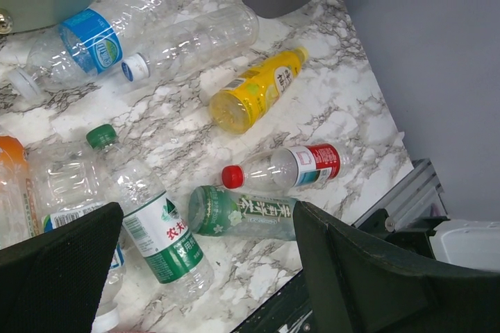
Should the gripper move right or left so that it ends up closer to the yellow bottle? right
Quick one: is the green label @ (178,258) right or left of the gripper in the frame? left
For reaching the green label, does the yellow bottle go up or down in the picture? down
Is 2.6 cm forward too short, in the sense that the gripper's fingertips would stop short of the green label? yes
